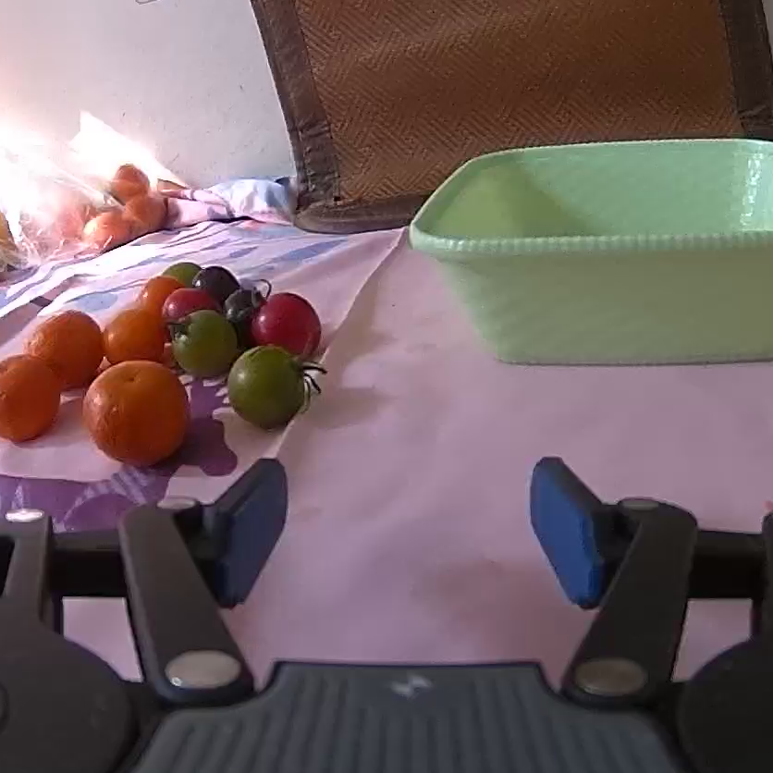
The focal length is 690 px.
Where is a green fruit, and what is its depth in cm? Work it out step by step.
Pixel: (202, 340)
Opposite edges: (198, 311), (212, 377)
Span in pixels = √((212 − 198)² + (377 − 311)²) = 67 px
Real span ≈ 2.8 cm
Depth = focal length × real span ÷ span in pixels = 690 × 2.8 ÷ 67 = 28.8 cm
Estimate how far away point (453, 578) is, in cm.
16.7
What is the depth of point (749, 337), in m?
0.223
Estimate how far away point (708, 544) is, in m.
0.084
